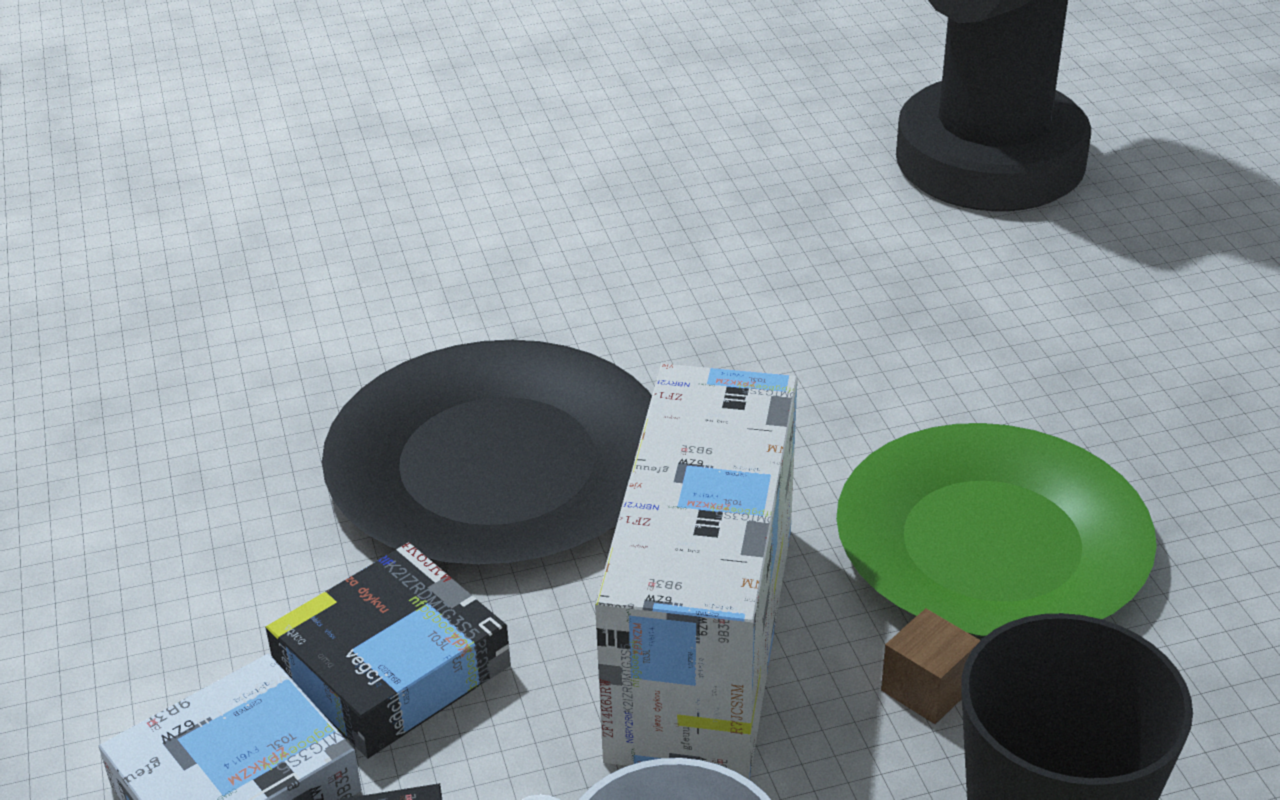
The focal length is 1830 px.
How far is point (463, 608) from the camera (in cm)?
86.9
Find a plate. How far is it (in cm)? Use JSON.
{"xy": [995, 526], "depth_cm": 94.4}
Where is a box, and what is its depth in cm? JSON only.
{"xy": [697, 569], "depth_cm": 78.2}
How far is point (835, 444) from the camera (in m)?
1.00
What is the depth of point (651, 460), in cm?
83.8
